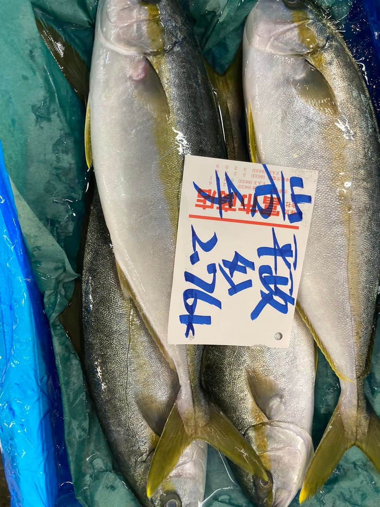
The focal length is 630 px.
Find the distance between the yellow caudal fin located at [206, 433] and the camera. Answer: Depth: 18.3 inches.
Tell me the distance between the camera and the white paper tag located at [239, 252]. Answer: Its depth is about 18.6 inches.
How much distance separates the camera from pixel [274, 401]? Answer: 19.6 inches or so.
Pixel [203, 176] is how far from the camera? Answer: That's 18.1 inches.
